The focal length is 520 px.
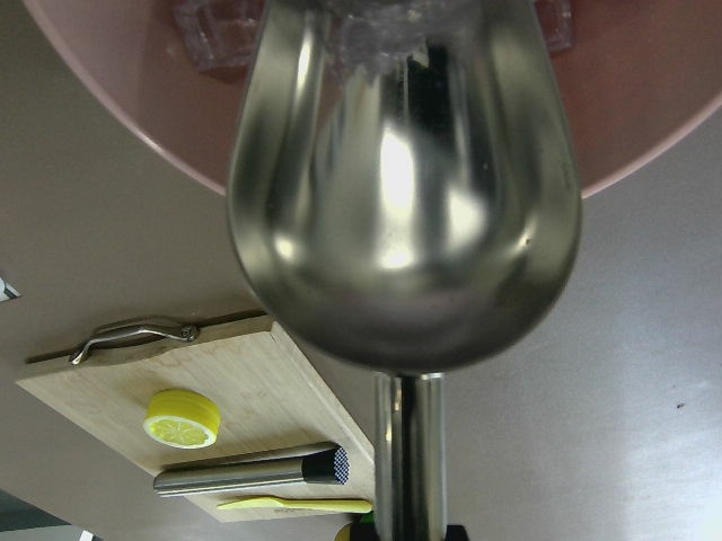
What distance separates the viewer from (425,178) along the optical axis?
0.12 meters

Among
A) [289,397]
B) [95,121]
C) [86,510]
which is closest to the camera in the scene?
[95,121]

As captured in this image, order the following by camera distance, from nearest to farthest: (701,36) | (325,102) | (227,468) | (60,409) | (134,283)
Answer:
(325,102)
(701,36)
(134,283)
(60,409)
(227,468)

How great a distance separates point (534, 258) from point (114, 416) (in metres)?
0.44

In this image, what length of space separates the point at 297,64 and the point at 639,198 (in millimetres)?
239

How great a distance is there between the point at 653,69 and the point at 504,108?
0.251 ft

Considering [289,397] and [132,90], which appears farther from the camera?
[289,397]

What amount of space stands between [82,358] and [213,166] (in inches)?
11.78

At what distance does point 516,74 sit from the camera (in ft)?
0.39

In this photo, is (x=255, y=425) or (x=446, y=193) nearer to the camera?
(x=446, y=193)

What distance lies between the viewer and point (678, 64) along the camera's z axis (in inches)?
6.13

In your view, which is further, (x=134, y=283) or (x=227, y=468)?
(x=227, y=468)

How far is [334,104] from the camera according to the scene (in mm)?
113

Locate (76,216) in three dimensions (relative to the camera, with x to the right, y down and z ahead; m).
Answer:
(-0.174, -0.032, 0.316)

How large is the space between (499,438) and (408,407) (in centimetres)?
39.4

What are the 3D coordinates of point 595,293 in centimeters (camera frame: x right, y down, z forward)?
(15.2, 1.6, 34.1)

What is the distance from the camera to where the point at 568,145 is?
13.0 centimetres

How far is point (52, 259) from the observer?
34.5 cm

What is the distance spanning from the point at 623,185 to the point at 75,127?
0.29 metres

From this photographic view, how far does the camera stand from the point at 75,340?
16.09 inches

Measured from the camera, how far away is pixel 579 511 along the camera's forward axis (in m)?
0.60

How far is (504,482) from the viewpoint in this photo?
1.815 feet

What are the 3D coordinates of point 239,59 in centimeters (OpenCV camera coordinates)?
(-4.4, -7.6, 18.8)
